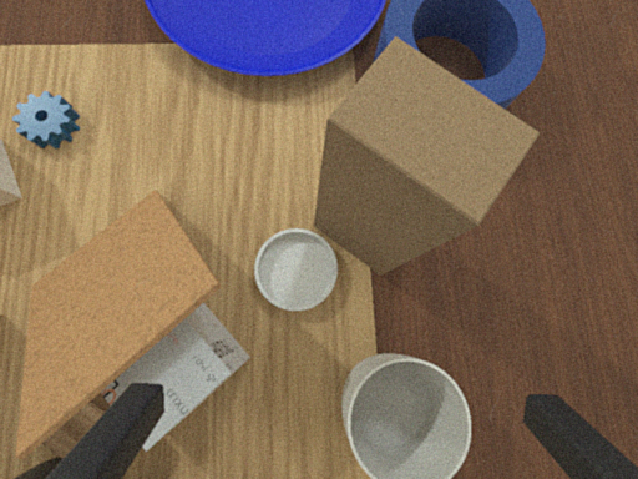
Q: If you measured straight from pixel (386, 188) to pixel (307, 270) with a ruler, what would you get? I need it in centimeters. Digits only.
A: 13.6
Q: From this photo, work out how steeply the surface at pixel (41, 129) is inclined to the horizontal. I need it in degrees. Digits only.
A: 2
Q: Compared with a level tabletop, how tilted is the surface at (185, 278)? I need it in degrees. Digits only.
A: 42
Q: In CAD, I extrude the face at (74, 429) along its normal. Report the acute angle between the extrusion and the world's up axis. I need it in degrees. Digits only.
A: 0
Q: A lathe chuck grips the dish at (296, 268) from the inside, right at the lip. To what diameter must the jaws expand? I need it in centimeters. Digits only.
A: 5.3
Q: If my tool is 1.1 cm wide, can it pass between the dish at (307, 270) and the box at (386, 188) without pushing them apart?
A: No
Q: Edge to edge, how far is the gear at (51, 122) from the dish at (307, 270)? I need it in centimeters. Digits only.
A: 16.9
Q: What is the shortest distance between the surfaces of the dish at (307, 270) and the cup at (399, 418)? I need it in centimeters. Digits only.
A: 4.8
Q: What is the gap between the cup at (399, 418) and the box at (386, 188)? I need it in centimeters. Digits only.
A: 5.1
